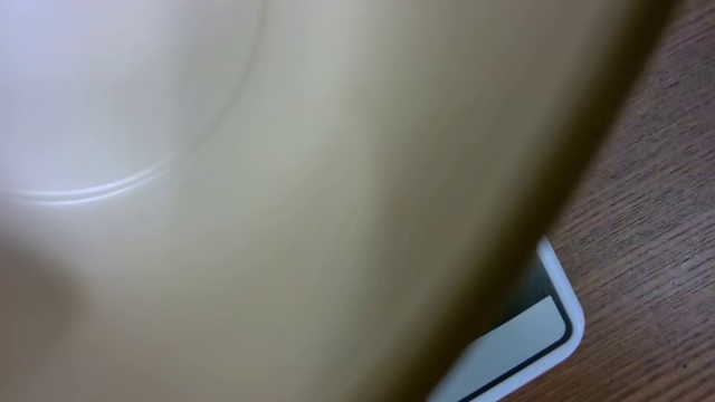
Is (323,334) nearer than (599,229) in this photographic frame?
Yes

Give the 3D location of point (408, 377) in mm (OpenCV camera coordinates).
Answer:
(15, 53, 108)

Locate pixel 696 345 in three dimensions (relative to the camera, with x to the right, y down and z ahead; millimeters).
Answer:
(122, 52, 129)

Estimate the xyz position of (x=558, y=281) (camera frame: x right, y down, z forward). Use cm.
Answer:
(5.9, 2.4, 10.7)

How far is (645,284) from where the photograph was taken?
12.7 centimetres

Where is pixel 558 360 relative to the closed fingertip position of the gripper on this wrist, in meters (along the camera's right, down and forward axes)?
(0.062, 0.014, 0.014)

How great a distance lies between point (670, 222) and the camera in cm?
12.6

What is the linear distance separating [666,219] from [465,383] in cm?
9.2

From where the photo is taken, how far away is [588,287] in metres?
0.126

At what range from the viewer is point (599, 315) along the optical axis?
0.417 ft

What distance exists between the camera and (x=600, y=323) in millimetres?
127

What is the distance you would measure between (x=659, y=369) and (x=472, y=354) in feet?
0.262

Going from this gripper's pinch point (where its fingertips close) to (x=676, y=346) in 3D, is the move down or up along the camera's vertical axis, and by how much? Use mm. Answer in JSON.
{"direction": "down", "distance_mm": 18}

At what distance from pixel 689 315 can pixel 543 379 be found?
0.189 feet

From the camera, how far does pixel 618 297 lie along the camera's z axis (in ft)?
0.417

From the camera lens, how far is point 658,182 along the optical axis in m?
0.125

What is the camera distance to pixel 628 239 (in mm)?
126

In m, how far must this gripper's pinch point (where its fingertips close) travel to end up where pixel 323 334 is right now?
0.011

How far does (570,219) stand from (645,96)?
1.95 inches

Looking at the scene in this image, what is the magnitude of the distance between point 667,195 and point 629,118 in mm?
31

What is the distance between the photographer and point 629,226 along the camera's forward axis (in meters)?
0.126

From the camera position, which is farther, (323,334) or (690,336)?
(690,336)
